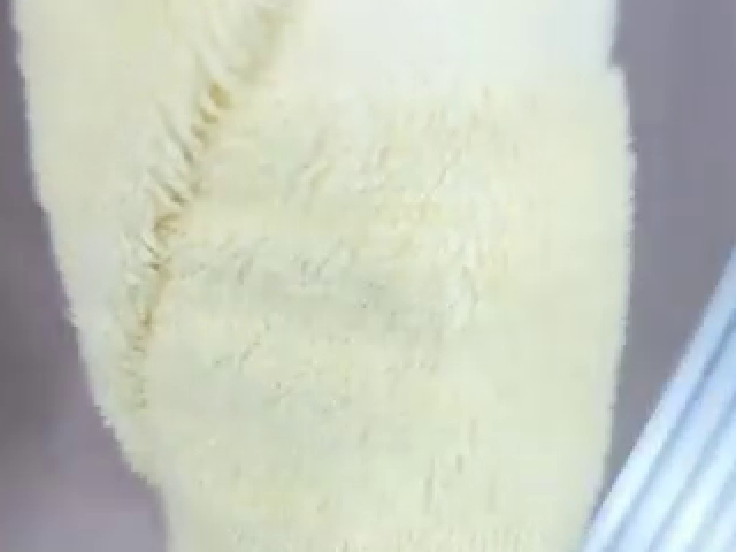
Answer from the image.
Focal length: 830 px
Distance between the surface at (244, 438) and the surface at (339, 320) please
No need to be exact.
The actual distance between the surface at (244, 438) and the surface at (339, 320) is close to 2 centimetres.
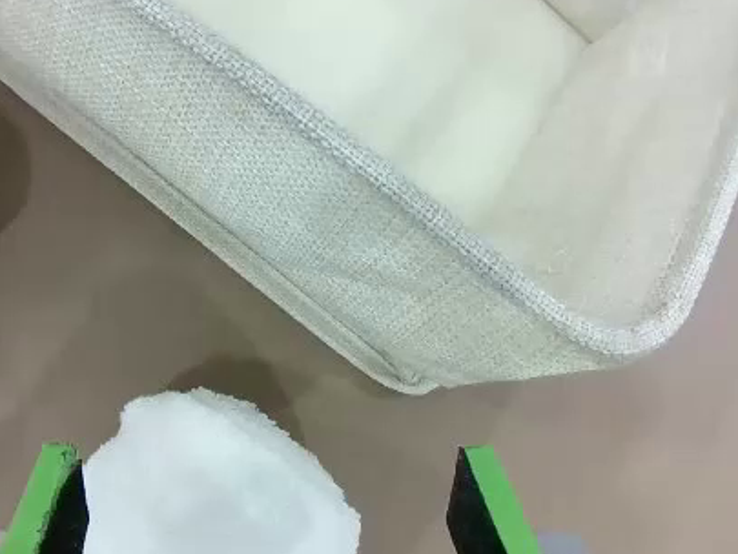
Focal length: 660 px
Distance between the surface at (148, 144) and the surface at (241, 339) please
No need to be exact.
The actual distance between the surface at (148, 144) and the surface at (241, 339) is close to 9 centimetres.
